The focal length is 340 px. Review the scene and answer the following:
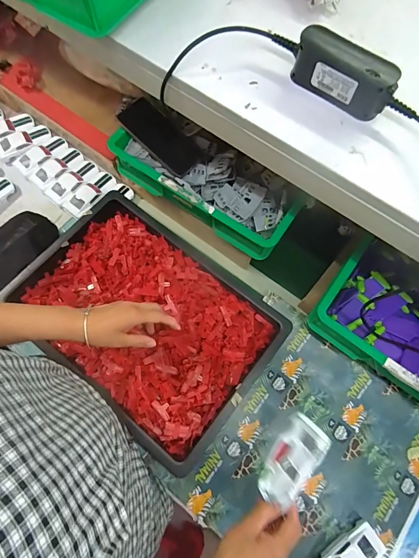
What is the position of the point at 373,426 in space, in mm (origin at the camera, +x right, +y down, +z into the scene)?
(308, 279, 635)

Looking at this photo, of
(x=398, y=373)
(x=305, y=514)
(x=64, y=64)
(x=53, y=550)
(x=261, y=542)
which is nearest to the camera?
(x=53, y=550)

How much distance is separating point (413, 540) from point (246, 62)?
80.5cm

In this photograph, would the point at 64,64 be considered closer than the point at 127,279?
No

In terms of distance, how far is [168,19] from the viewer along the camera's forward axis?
0.481 m

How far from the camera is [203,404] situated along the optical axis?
1.898 ft

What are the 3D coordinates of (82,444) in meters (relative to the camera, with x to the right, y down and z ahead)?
(-0.112, 0.146, 0.297)

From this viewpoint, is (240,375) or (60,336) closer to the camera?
(60,336)

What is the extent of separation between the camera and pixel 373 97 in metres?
0.388

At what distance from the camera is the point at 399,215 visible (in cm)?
38.6

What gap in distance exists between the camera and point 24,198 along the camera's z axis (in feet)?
2.554

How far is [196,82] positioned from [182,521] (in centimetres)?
136.3

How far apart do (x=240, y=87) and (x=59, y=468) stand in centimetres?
45.2

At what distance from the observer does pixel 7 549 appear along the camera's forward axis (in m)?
0.182

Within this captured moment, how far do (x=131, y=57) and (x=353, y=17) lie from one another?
325 millimetres

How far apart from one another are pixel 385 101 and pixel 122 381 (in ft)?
1.807

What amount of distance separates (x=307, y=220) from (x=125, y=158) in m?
0.539

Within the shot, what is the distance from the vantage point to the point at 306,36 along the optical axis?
39.3cm

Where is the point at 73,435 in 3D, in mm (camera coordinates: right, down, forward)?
(-121, 139, 300)

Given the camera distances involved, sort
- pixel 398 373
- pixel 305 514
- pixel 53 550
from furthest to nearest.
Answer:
1. pixel 305 514
2. pixel 398 373
3. pixel 53 550

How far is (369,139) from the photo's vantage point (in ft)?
1.342

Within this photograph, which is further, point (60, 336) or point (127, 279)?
point (127, 279)

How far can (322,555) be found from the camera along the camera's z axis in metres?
0.565
